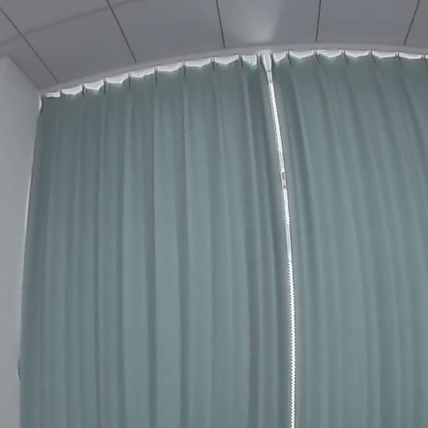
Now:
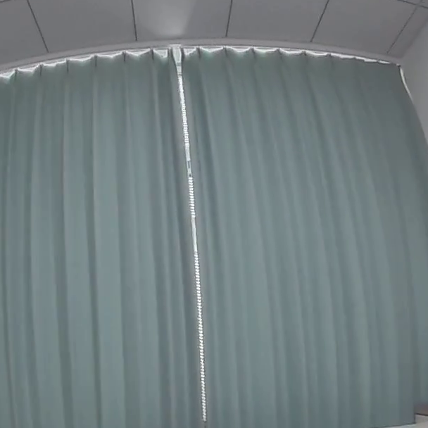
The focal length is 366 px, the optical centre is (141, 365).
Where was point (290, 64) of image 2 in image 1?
[384, 68]
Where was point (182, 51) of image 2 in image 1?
[272, 57]
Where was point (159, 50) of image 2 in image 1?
[248, 57]
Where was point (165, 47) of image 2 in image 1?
[254, 54]
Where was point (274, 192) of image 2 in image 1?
[373, 206]
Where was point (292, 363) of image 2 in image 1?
[387, 390]
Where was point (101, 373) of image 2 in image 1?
[189, 389]
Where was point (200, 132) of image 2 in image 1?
[294, 143]
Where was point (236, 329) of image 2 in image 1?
[330, 351]
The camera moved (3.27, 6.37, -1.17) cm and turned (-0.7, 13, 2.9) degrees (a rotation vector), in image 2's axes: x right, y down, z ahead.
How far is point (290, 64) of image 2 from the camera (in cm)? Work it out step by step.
Same point in image 1: (384, 68)
Lens distortion: too large to triangulate
Estimated depth ≈ 192.5 cm
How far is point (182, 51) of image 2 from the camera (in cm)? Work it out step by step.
Same point in image 1: (272, 57)
Lens distortion: too large to triangulate
Estimated depth ≈ 197.0 cm
